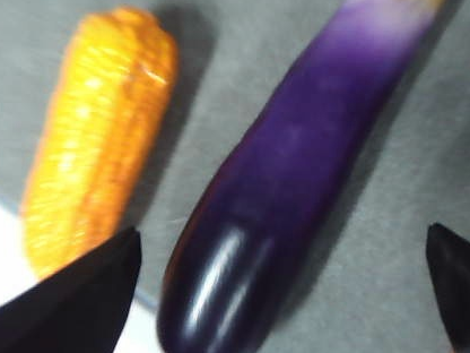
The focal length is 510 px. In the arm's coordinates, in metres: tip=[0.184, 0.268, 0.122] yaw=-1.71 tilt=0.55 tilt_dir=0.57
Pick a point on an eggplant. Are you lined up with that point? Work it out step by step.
Eggplant: at (303, 154)
Going straight down, the gripper lands at: (370, 198)
Gap right in the picture ≈ -0.016 m
Gap up in the picture ≈ 0.020 m
Picture right, in the arm's axes = (cos(yaw), sin(yaw)) = (cos(-1.71), sin(-1.71)) = (-0.139, -0.990)
Picture up, in the arm's axes = (-sin(yaw), cos(yaw)) = (0.990, -0.139)
Move = gap right × picture right + gap up × picture up = -0.016 × (-0.139, -0.990) + 0.020 × (0.990, -0.139) = (0.022, 0.013) m
Goal = tip + move = (0.184, 0.268) + (0.022, 0.013) = (0.206, 0.281) m
Distance to move = √(0.022² + 0.013²) = 0.026 m
Lined up (within 0.02 m)? 0.026 ≥ 0.02, so no
